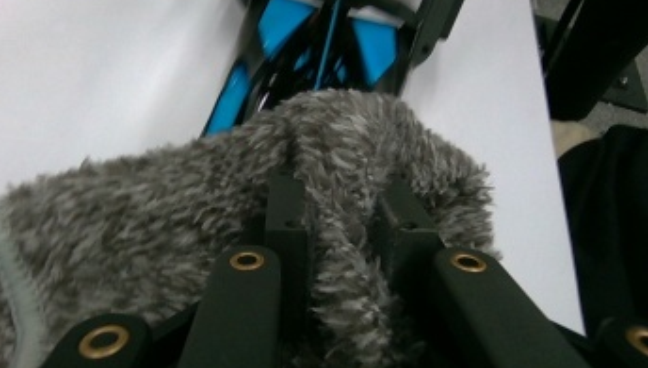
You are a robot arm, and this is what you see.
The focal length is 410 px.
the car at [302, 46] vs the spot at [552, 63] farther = The spot at [552, 63]
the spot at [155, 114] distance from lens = 15.7 cm
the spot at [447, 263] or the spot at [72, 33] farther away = The spot at [72, 33]
